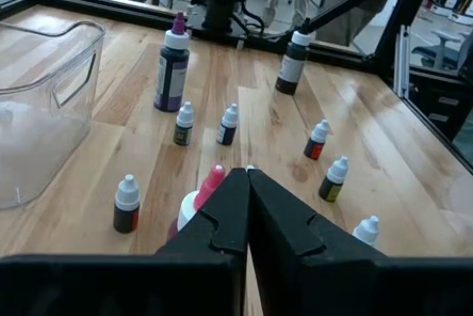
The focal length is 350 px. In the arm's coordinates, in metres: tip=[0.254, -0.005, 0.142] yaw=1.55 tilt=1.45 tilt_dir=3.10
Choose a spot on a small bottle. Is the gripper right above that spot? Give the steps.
Small bottle: pixel (331, 184)
Spot straight below the gripper: below the image
Offset right in the image ≈ 0.121 m
Offset up in the image ≈ 0.185 m
Image right, in the arm's axes = (cos(yaw), sin(yaw)) = (cos(1.55), sin(1.55)) = (0.021, 1.000)
Image up, in the arm's axes = (-sin(yaw), cos(yaw)) = (-1.000, 0.021)
Move = offset right × image right + offset up × image up = 0.121 × (0.021, 1.000) + 0.185 × (-1.000, 0.021) = (-0.182, 0.125) m
Goal = tip + move = (0.254, -0.005) + (-0.182, 0.125) = (0.072, 0.120) m
Distance to move = √((-0.182)² + 0.125²) = 0.221 m
Lined up (within 0.02 m)? 0.221 ≥ 0.02, so no
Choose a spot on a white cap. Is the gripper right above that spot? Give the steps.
White cap: pixel (128, 187)
Spot straight below the gripper: below the image
Offset right in the image ≈ -0.059 m
Offset up in the image ≈ 0.111 m
Image right, in the arm's axes = (cos(yaw), sin(yaw)) = (cos(1.55), sin(1.55)) = (0.021, 1.000)
Image up, in the arm's axes = (-sin(yaw), cos(yaw)) = (-1.000, 0.021)
Move = offset right × image right + offset up × image up = -0.059 × (0.021, 1.000) + 0.111 × (-1.000, 0.021) = (-0.112, -0.057) m
Goal = tip + move = (0.254, -0.005) + (-0.112, -0.057) = (0.142, -0.062) m
Distance to move = √((-0.112)² + (-0.057)²) = 0.126 m
Lined up (within 0.02 m)? 0.126 ≥ 0.02, so no
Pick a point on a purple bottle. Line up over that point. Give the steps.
Purple bottle: pixel (173, 63)
Spot straight below the gripper: below the image
Offset right in the image ≈ -0.055 m
Offset up in the image ≈ 0.299 m
Image right, in the arm's axes = (cos(yaw), sin(yaw)) = (cos(1.55), sin(1.55)) = (0.021, 1.000)
Image up, in the arm's axes = (-sin(yaw), cos(yaw)) = (-1.000, 0.021)
Move = offset right × image right + offset up × image up = -0.055 × (0.021, 1.000) + 0.299 × (-1.000, 0.021) = (-0.300, -0.049) m
Goal = tip + move = (0.254, -0.005) + (-0.300, -0.049) = (-0.046, -0.054) m
Distance to move = √((-0.300)² + (-0.049)²) = 0.304 m
Already lined up (within 0.02 m)? 0.304 ≥ 0.02, so no
